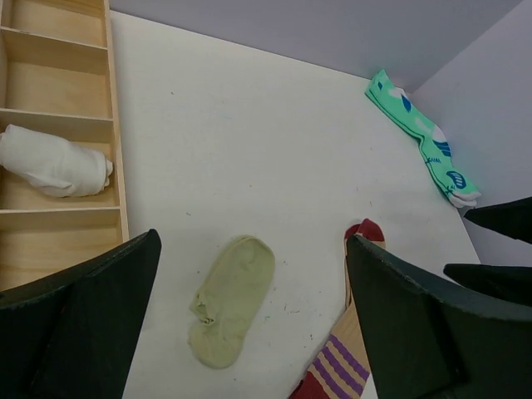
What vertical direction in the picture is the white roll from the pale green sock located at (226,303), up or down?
up
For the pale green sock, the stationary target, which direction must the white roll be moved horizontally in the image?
right
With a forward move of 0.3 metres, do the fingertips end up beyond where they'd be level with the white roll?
yes
